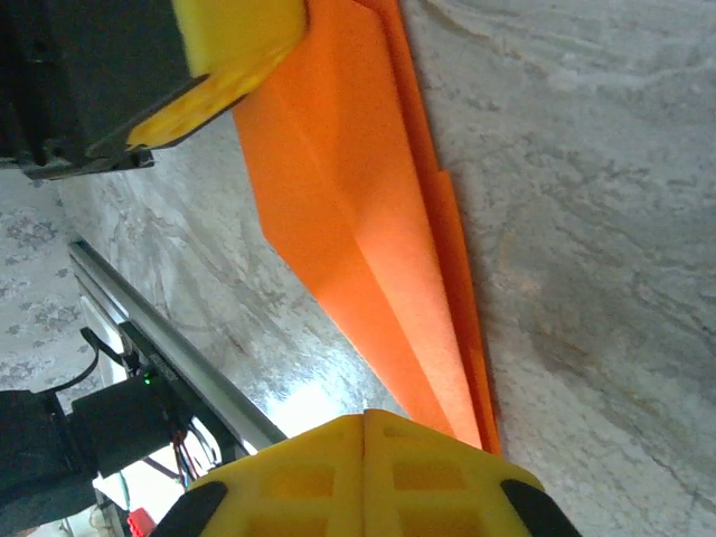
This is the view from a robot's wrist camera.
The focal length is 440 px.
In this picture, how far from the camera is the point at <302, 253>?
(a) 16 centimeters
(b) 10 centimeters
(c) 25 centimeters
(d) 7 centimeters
a
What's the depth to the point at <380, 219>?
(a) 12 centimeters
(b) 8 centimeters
a
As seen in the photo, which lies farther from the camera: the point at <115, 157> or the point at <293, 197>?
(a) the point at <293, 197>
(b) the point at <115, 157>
a
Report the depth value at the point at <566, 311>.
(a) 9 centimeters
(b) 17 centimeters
a
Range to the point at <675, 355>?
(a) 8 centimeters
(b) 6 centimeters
a
